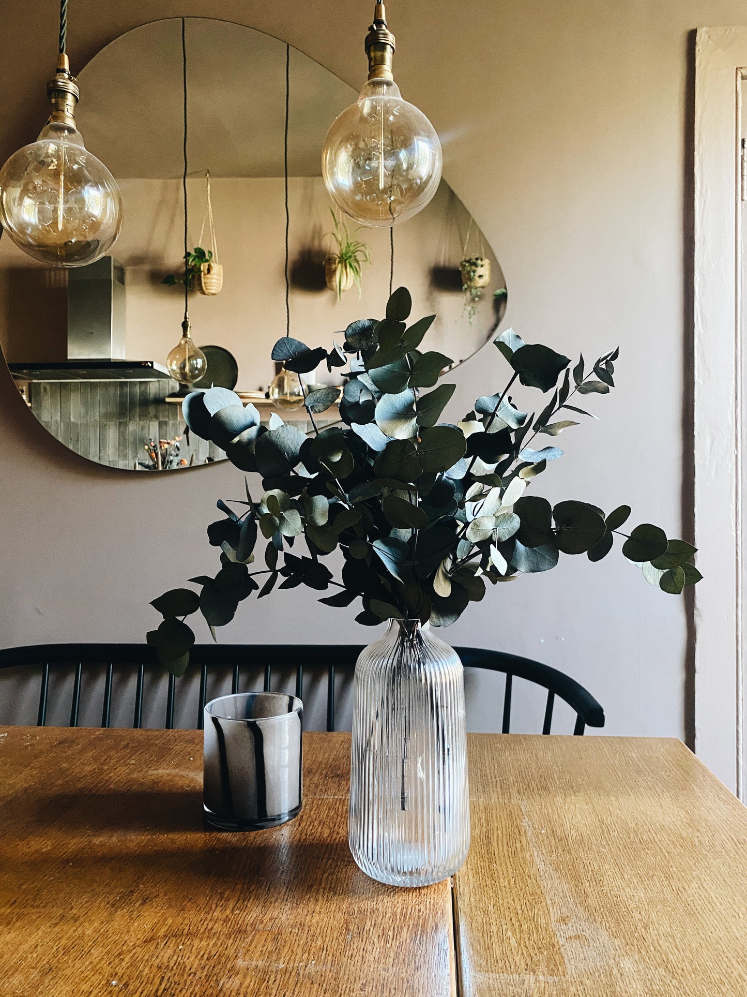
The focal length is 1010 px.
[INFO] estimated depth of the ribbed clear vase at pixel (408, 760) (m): 0.859
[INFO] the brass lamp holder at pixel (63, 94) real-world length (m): 0.075
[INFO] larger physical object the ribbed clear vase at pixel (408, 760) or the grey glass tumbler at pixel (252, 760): ribbed clear vase
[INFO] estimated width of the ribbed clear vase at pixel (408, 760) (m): 0.099
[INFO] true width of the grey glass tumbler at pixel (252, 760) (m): 0.095
